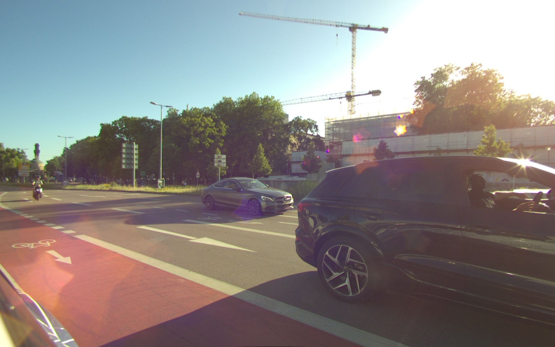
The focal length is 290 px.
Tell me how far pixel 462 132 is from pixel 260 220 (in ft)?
144

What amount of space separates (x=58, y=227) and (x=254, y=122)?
7202 cm

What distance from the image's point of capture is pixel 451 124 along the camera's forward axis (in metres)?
48.2

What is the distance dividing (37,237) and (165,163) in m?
54.9

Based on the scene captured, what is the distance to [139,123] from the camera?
7463 centimetres

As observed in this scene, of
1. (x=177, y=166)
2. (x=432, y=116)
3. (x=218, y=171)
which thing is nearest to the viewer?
(x=218, y=171)

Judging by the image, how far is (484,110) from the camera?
4627cm

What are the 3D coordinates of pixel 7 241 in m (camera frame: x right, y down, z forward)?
(-6.42, 1.61, 6.96)

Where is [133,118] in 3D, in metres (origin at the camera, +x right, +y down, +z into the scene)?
(-36.43, -13.60, 75.47)

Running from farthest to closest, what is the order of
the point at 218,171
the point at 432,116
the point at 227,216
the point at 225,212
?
the point at 432,116, the point at 218,171, the point at 225,212, the point at 227,216

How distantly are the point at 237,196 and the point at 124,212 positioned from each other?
210 inches

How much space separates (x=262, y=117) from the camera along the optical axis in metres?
79.7

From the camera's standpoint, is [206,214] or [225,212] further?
[225,212]

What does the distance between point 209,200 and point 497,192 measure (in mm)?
10478

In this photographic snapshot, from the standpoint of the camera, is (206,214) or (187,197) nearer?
(206,214)

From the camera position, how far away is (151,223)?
30.8 ft

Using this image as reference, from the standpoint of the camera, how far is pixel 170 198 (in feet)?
67.8

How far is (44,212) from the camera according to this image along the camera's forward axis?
1292 cm

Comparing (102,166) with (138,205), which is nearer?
(138,205)

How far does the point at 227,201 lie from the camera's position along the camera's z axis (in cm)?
1163

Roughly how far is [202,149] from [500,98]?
192 feet

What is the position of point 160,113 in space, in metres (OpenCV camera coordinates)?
(-11.32, -5.78, 29.06)

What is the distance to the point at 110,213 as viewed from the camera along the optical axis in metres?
12.4
